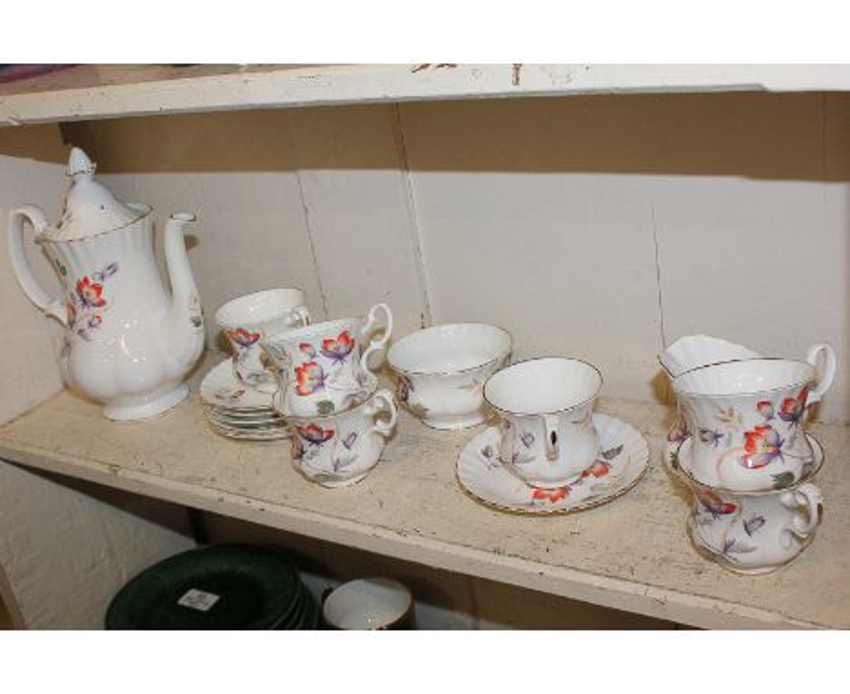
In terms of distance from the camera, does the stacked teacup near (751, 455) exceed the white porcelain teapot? no
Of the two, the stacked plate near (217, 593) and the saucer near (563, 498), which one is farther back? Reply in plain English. The stacked plate is the farther one.
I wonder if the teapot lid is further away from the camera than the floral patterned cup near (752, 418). yes
